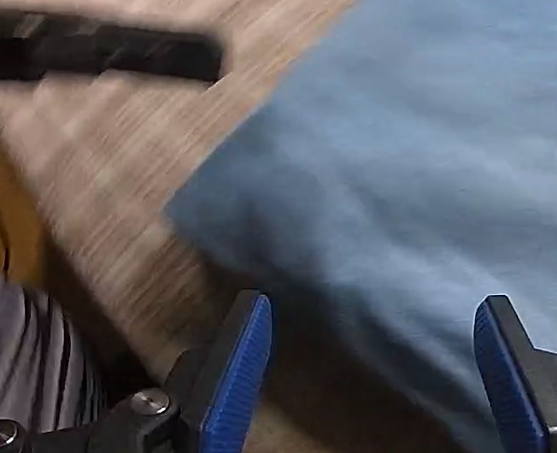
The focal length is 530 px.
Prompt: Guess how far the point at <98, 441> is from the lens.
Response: 7.5 cm

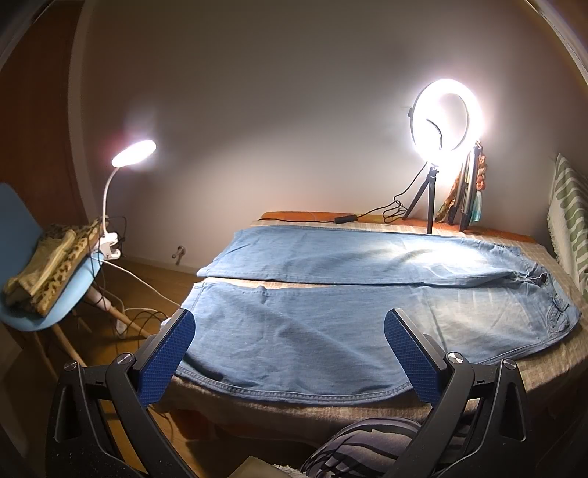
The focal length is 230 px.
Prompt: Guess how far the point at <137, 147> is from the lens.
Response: 31.4 cm

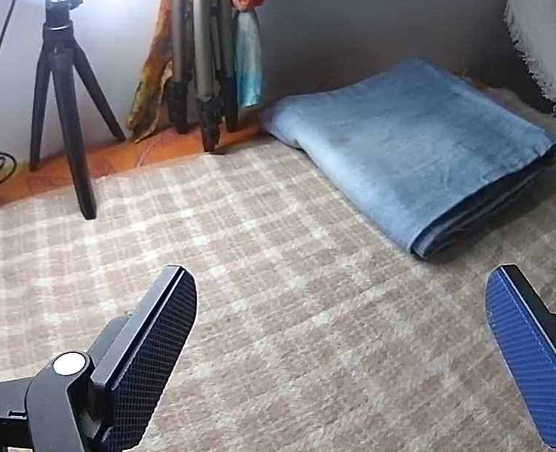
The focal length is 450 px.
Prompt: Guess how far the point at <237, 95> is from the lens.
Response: 48.3 cm

